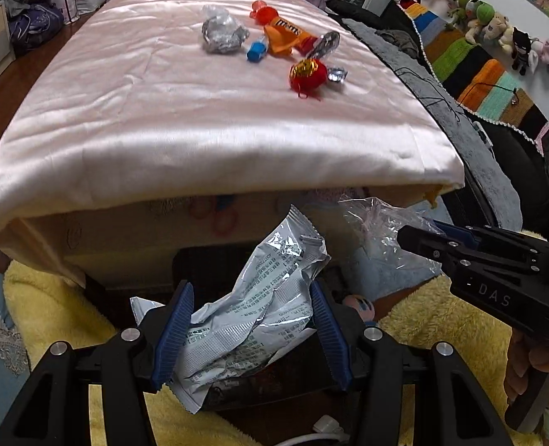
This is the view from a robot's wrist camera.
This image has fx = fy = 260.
Figure out whether the crumpled foil ball near (221, 35) or pixel (214, 126) is nearer the camera. -> For pixel (214, 126) versus the crumpled foil ball near (221, 35), closer to the camera is pixel (214, 126).
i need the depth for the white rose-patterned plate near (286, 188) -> I don't see any white rose-patterned plate in this image.
At which pixel can you see the red round ornament, and how far away, in centimeters? -> (307, 73), 22.3 cm
Find the pink satin-covered counter. Give the pixel, then the depth in centimeters. -> (152, 98), 18.0 cm
Where in the image do you see a crumpled silver foil snack wrapper, and how far from the camera (in centimeters)? -> (256, 319), 10.8 cm
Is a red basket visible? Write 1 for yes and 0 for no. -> 0
